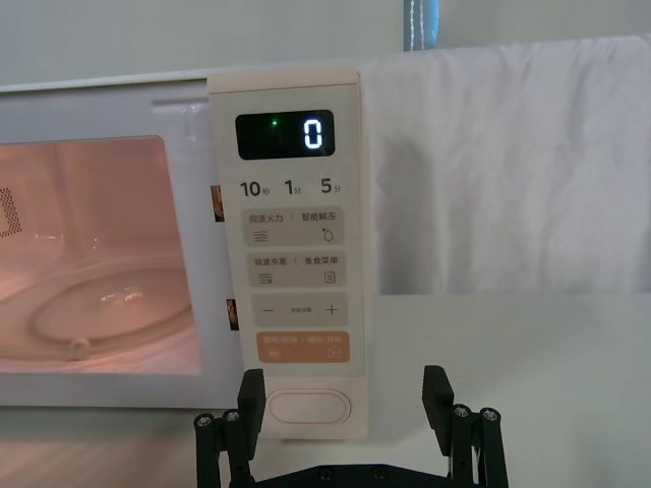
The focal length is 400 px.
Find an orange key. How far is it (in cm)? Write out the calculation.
Position in the image: (294, 348)
Opposite edges: (257, 348), (349, 346)
Size in pixels = √((349 − 257)² + (348 − 346)²) = 92 px
Actual size ≈ 5.9 cm
Distance from the camera = focal length × actual size / size in pixels = 400 × 5.9 / 92 = 25.7 cm
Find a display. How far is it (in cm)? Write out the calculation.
Position in the image: (286, 135)
Opposite edges: (237, 137), (334, 132)
Size in pixels = √((334 − 237)² + (137 − 132)²) = 97 px
Actual size ≈ 5.3 cm
Distance from the camera = focal length × actual size / size in pixels = 400 × 5.3 / 97 = 21.9 cm
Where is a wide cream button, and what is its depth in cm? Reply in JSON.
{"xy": [308, 406], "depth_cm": 27.0}
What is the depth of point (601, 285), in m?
0.58
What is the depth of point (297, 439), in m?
0.30
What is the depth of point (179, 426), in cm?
31.2
